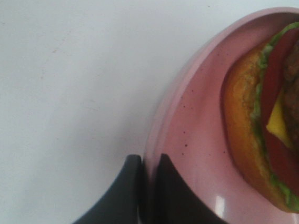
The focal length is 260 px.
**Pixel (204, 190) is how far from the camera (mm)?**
148

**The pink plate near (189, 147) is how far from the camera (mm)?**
146

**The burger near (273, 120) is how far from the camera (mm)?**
112

